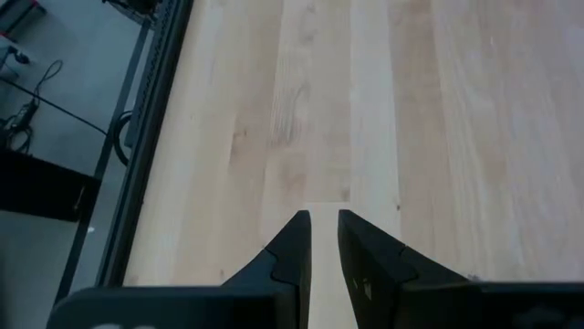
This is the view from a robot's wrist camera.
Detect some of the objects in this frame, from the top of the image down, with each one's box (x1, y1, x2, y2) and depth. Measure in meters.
black power cable: [32, 59, 63, 106], 2.213 m
black power cable: [113, 111, 131, 166], 1.579 m

